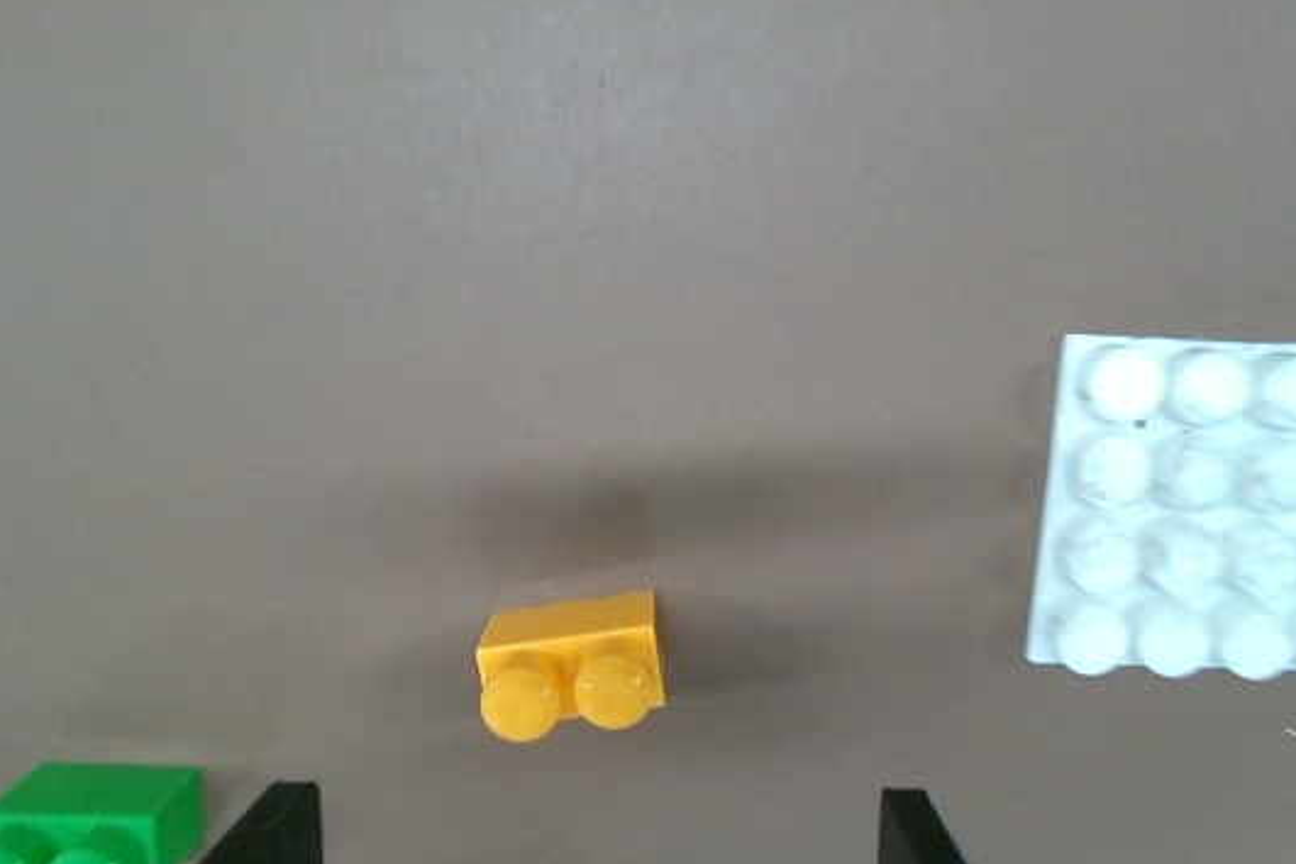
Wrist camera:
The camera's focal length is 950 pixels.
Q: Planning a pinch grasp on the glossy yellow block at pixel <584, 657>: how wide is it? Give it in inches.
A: 2.4 in
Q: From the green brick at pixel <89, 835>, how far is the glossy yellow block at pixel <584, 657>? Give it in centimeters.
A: 18.6 cm
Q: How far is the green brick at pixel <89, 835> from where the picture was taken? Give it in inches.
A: 12.9 in
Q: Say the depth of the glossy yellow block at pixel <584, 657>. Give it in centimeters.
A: 32.5 cm
